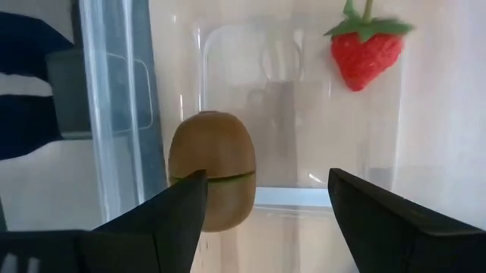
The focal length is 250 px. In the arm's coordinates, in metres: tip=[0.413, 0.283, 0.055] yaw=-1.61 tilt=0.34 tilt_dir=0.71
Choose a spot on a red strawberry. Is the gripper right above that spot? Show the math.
Red strawberry: pixel (366, 53)
Going straight down, the gripper lands at: (283, 156)
Error right in the image ~ 0.040 m
Error up in the image ~ 0.057 m
Image right, in the arm's axes = (cos(yaw), sin(yaw)) = (cos(-1.61), sin(-1.61)) = (-0.039, -0.999)
Image up, in the arm's axes = (-sin(yaw), cos(yaw)) = (0.999, -0.039)
Move = error right * image right + error up * image up = 0.040 * (-0.039, -0.999) + 0.057 * (0.999, -0.039) = (0.055, -0.042) m
Goal = tip + move = (0.413, 0.283) + (0.055, -0.042) = (0.468, 0.241) m
Length of the move = sqrt(0.055**2 + (-0.042)**2) = 0.069 m
Lined up (within 0.02 m)? 0.069 >= 0.02, so no
